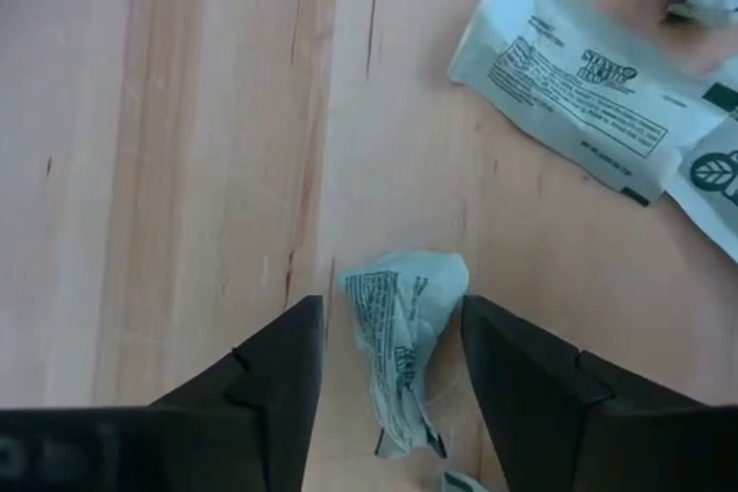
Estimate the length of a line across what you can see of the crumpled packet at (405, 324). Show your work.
True size ~ 5.0 cm
Endpoints: (405, 253), (405, 455)
Size in the image = 455 - 253 = 202 px
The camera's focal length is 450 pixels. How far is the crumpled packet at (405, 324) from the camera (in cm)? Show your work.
Distance = focal length * true size / size in the image = 450 * 5.0 / 202 = 11.1 cm
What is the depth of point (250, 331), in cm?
12.4
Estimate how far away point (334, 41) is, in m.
0.126
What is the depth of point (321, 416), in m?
0.116
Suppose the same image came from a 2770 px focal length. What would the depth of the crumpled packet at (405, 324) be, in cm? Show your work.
Distance = focal length * true size / size in the image = 2770 * 5.0 / 202 = 68.6 cm
